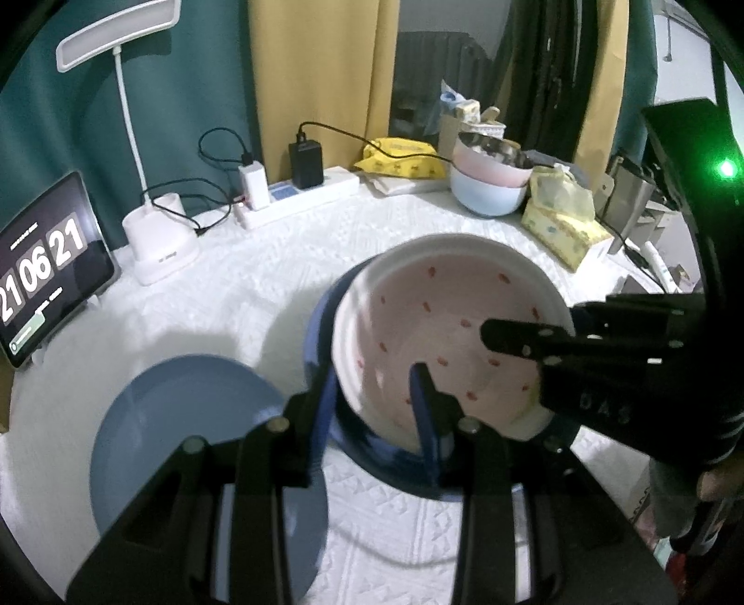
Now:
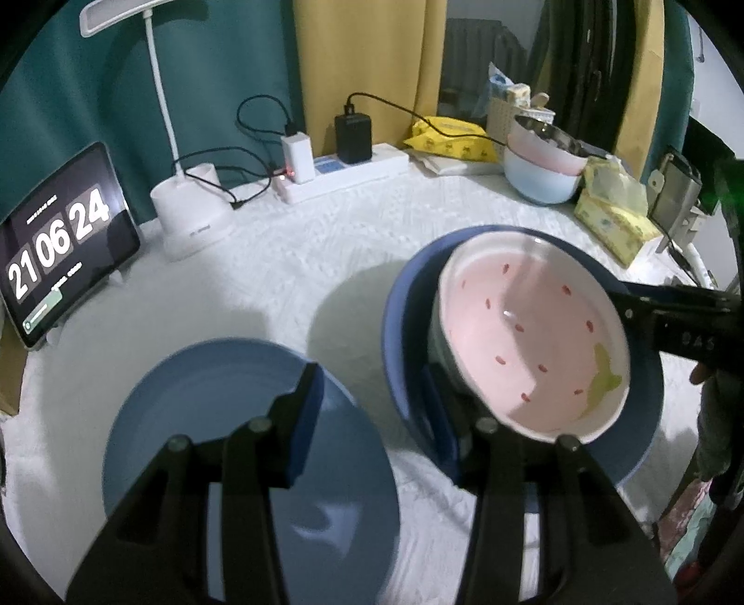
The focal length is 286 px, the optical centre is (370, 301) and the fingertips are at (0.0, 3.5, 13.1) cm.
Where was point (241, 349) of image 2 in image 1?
[204, 365]
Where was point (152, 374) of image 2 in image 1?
[128, 389]
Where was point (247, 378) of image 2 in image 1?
[208, 388]
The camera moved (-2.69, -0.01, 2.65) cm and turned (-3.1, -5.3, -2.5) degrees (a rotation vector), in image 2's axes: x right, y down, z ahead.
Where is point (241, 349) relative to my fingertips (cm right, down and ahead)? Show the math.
Same point in image 1: (204, 365)
Lens distortion: too large to triangulate
Depth ~ 16.3 cm
Right of the camera ~ -8.0 cm
Down from the camera ~ 3.0 cm
From the fingertips = (right, down, depth) - fingertips = (-8.0, 3.0, 16.3) - (0.0, 3.5, 13.1) = (-8.0, -0.5, 3.2) cm
Between the fingers? no
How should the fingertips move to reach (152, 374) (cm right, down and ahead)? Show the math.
Same point in image 1: (128, 389)
Lens distortion: too large to triangulate
Depth ~ 14.9 cm
Right of the camera ~ -14.9 cm
Down from the camera ~ 5.0 cm
From the fingertips = (right, down, depth) - fingertips = (-14.9, 5.0, 14.9) - (0.0, 3.5, 13.1) = (-14.9, 1.5, 1.8) cm
Between the fingers? no
